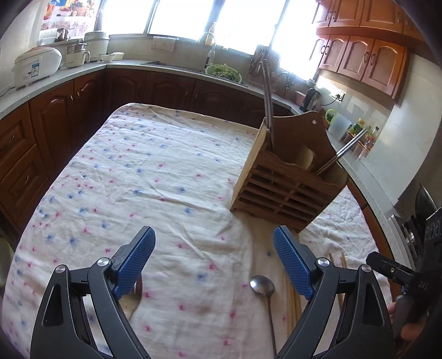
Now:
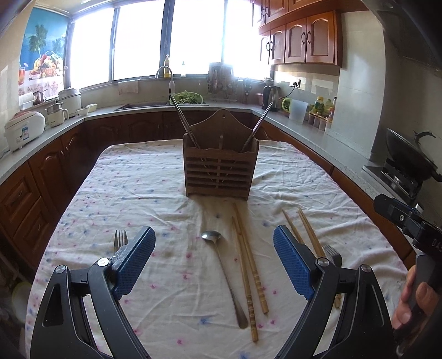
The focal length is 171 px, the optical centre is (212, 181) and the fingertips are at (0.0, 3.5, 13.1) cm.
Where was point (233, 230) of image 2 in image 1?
[285, 278]
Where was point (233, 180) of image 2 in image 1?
[299, 210]
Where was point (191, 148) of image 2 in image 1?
[270, 156]
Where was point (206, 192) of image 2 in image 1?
[257, 213]
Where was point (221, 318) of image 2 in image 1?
out of view
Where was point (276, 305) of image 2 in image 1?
out of view
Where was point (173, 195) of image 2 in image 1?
[212, 206]
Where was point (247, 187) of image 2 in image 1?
[308, 221]
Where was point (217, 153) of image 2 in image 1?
[300, 174]
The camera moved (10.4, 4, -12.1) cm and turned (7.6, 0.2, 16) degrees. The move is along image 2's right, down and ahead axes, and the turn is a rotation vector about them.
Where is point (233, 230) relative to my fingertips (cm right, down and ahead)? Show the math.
Same point in image 1: (285, 278)
Lens distortion: too large to triangulate
Depth ≈ 30.5 cm
Right of the camera ≈ 3.8 cm
Down from the camera ≈ 9.1 cm
Offset = (right, down, depth) − fingertips = (3.8, 9.1, 30.5) − (0.0, 3.5, 13.1) = (3.8, 5.6, 17.4) cm
Between the fingers? no
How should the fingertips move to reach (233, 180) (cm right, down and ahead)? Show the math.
Same point in image 1: (299, 210)
Lens distortion: too large to triangulate
Depth ≈ 35.7 cm
Right of the camera = (x − centre x) × depth / focal length = (233 − 212) × 35.7 / 171 = 4.4 cm
Down from the camera = (y − centre y) × depth / focal length = (180 − 181) × 35.7 / 171 = -0.2 cm
Offset = (right, down, depth) − fingertips = (4.4, -0.2, 35.7) − (0.0, 3.5, 13.1) = (4.4, -3.7, 22.6) cm
Between the fingers? no
